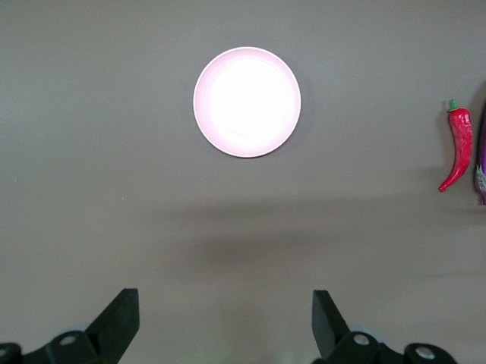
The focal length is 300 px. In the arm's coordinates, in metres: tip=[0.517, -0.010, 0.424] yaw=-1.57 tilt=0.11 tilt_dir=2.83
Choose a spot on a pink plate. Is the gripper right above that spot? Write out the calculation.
Pink plate: at (247, 94)
Spot straight below the gripper: (247, 174)
Error right in the image ≈ 0.002 m
Error up in the image ≈ 0.153 m
Image right, in the arm's axes = (cos(yaw), sin(yaw)) = (cos(-1.57), sin(-1.57)) = (0.001, -1.000)
Image up, in the arm's axes = (-sin(yaw), cos(yaw)) = (1.000, 0.001)
Move = error right · image right + error up · image up = 0.002 · (0.001, -1.000) + 0.153 · (1.000, 0.001) = (0.153, -0.002) m
Goal = tip + move = (0.517, -0.010) + (0.153, -0.002) = (0.670, -0.012) m
Distance to move = √(0.153² + (-0.002)²) = 0.153 m
Lined up (within 0.02 m)? 0.153 ≥ 0.02, so no
